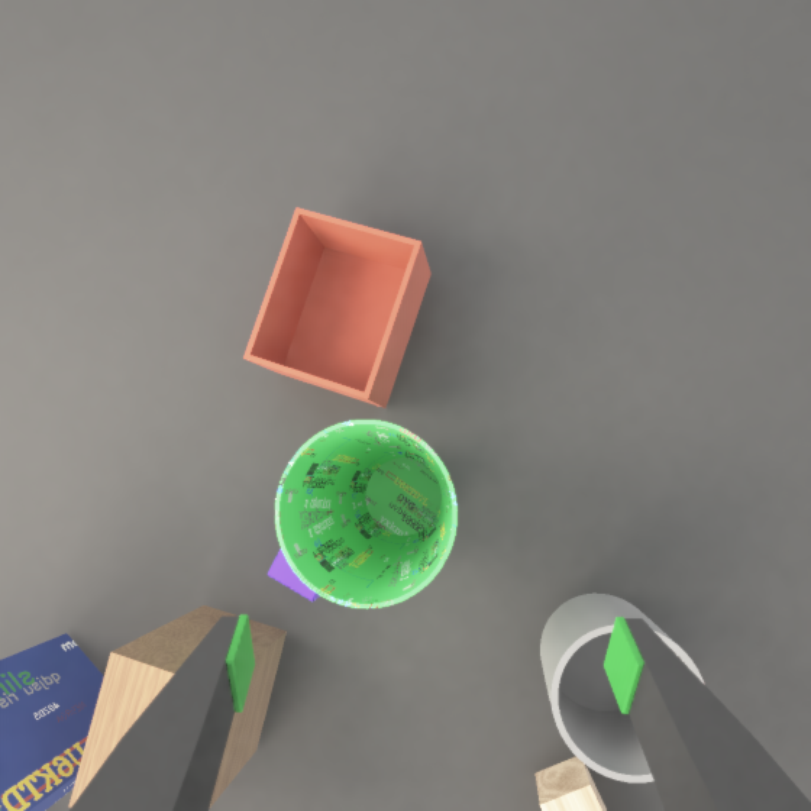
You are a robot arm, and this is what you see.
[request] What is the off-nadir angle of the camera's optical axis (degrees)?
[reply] 10
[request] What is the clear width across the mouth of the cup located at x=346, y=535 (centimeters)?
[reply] 7.5
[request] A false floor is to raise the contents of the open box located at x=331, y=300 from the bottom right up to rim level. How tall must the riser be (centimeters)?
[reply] 5.1
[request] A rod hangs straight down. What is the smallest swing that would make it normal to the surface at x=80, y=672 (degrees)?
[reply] 90
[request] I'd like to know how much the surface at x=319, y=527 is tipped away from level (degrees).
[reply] 83
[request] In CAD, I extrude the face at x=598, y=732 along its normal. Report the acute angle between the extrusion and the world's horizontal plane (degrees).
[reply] 1
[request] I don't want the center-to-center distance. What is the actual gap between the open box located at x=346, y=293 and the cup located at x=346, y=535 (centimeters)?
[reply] 2.4
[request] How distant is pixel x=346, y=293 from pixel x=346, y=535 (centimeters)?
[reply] 15.8
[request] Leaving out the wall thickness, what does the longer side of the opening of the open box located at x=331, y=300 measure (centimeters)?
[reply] 8.6
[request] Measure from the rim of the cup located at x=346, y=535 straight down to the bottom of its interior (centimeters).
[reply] 11.1
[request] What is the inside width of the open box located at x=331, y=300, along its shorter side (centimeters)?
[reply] 7.1
